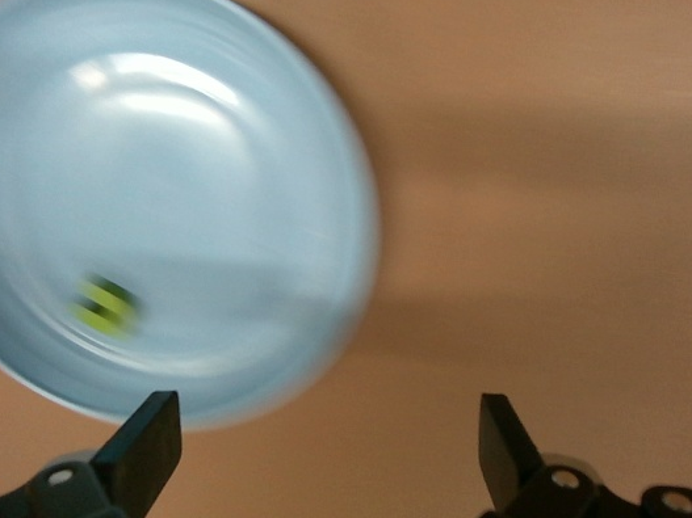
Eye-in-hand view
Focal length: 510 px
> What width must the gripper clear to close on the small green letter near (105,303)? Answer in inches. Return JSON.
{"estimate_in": 1.1}
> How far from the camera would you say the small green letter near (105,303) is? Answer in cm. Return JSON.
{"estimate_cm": 24.1}
